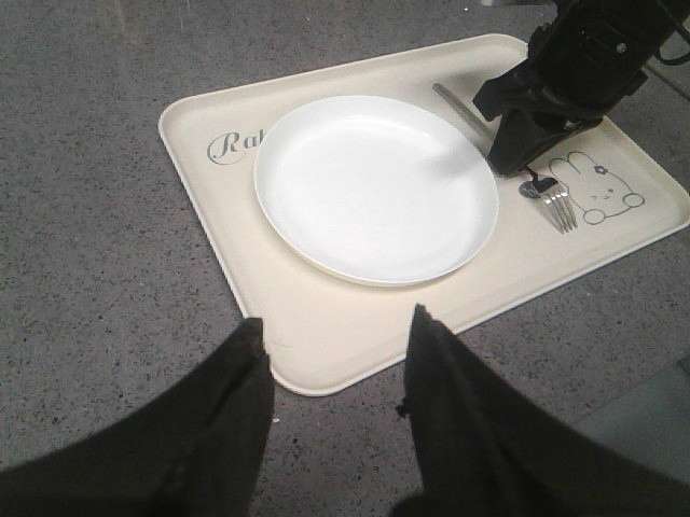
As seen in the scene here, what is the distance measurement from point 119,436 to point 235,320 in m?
0.263

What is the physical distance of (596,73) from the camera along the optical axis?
33.9 cm

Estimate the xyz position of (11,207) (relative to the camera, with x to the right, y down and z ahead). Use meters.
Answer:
(-0.225, -0.018, 0.358)

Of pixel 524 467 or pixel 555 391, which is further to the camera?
pixel 555 391

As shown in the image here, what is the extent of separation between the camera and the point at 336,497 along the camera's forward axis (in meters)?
0.278

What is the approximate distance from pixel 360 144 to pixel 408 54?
0.129 metres

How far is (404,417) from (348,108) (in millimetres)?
254

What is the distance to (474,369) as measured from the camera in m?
0.095

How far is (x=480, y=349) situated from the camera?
34.1 centimetres

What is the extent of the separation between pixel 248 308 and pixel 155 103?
207 millimetres

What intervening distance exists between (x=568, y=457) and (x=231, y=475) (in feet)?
0.167

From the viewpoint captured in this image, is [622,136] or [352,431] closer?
[352,431]

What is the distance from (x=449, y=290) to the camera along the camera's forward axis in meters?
0.363

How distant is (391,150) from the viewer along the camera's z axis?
433mm

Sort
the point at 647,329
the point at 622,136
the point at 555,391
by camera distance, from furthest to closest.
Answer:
the point at 622,136 > the point at 647,329 > the point at 555,391

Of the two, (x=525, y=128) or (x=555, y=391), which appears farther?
(x=525, y=128)

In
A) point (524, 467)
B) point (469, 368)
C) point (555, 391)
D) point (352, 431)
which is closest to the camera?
point (524, 467)

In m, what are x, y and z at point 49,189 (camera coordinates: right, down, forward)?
(-0.206, -0.032, 0.370)

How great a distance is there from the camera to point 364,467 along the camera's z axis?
28.9cm

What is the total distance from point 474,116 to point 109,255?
1.054 feet

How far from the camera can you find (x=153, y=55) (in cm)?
47.0

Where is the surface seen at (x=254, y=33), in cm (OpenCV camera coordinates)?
(-8.7, -19.3, 51.0)

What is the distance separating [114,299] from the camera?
32.8 cm
